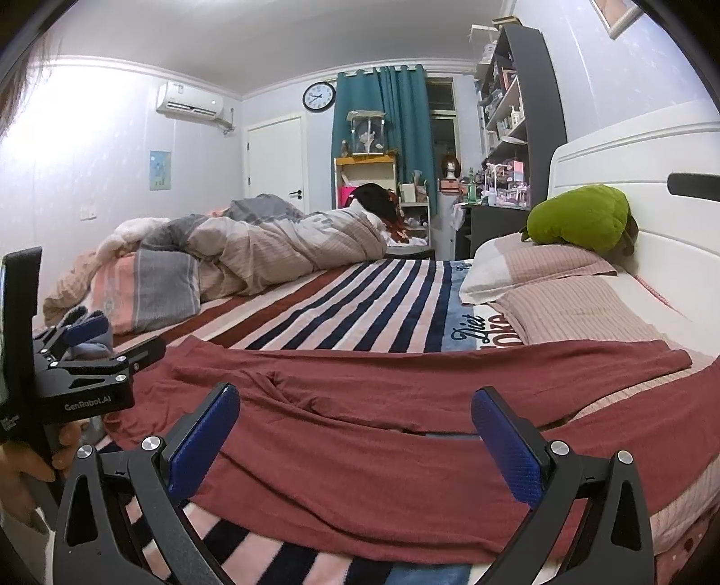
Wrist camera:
What's the camera depth reading for the point at <361, 448>?
A) 0.28 m B) 0.58 m
A
Let me know the depth of the point at <379, 187>.
A) 2.01 m B) 3.17 m C) 1.27 m
A
When you look at this picture and think about how far things are from the camera, which would you say is nearer, the point at <379, 132> or the point at <352, 331>?
A) the point at <379, 132> B) the point at <352, 331>
B
